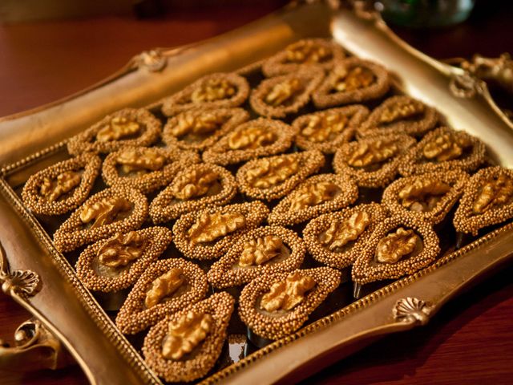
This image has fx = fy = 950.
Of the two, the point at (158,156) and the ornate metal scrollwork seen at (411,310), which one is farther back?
point at (158,156)
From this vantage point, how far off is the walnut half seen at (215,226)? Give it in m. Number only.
0.469
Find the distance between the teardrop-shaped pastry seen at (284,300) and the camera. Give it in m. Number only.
0.436
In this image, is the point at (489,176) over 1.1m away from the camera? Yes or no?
no
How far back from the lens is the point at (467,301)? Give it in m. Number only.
0.472
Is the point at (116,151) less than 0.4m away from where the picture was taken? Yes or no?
no
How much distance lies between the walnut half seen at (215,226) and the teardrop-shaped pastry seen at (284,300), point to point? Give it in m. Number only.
0.057
